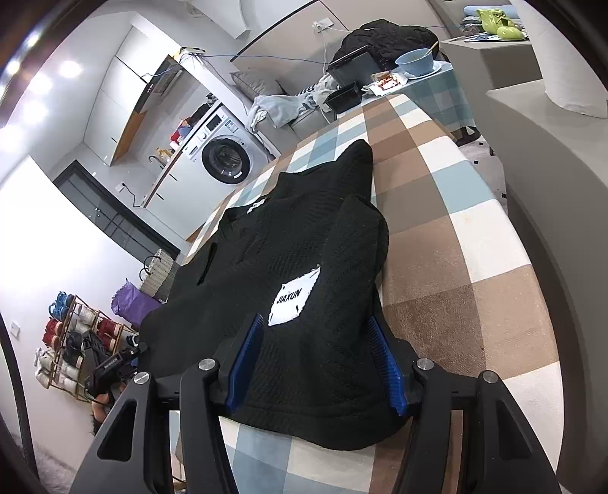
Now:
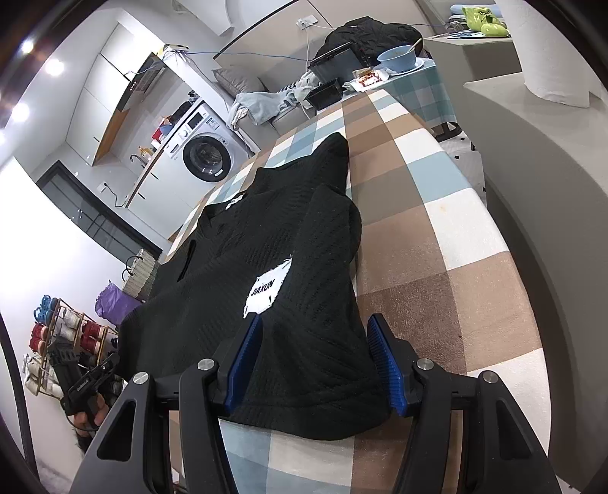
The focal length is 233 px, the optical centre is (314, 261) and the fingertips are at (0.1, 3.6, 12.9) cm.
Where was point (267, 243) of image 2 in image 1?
[293, 250]
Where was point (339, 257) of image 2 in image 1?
[368, 269]
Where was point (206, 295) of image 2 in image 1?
[229, 300]
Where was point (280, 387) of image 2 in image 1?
[303, 397]
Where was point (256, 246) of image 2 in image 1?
[281, 253]
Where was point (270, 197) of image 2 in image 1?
[294, 202]
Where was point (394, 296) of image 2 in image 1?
[420, 307]
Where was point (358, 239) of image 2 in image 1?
[385, 250]
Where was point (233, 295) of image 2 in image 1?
[256, 301]
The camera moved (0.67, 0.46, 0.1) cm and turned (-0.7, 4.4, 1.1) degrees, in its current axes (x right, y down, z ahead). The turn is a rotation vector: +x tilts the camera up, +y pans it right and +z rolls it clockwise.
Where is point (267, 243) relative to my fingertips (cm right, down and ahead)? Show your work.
In image 1: (293, 250)
Lens distortion: small
With the camera's turn undone = (293, 250) rotated by (0.7, -4.4, -1.1) degrees = (275, 248)
Disparity in x = 275 - 267 = 8 px, too small to triangulate
Depth ≈ 23.3 cm
Right of the camera = (x - centre x) × depth / focal length = (267 - 314) × 23.3 / 233 = -4.7 cm
Down from the camera = (y - centre y) × depth / focal length = (243 - 261) × 23.3 / 233 = -1.8 cm
Offset = (right, down, depth) - fingertips = (-4.7, -1.8, 23.3) - (0.1, 3.6, 12.9) = (-4.8, -5.4, 10.4) cm
Between the fingers? no
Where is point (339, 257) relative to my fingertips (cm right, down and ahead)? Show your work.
In image 1: (368, 269)
Lens distortion: small
With the camera's turn undone = (368, 269) rotated by (0.7, -4.4, -1.1) degrees = (350, 265)
Disparity in x = 350 - 339 = 11 px
Pixels from centre = 350 - 314 = 36 px
Depth = (focal length × move right - pixels from centre × move ahead) / disparity = (233 × 0.67 - 36 × 0.1) / 11 = (156.11 - 3.6) / 11 = 152.51 / 11 = 13.9 cm
Right of the camera = (x - centre x) × depth / focal length = (339 - 314) × 13.9 / 233 = 1.5 cm
Down from the camera = (y - centre y) × depth / focal length = (257 - 261) × 13.9 / 233 = -0.2 cm
Offset = (right, down, depth) - fingertips = (1.5, -0.2, 13.9) - (0.1, 3.6, 12.9) = (1.4, -3.8, 1.0) cm
Between the fingers? no
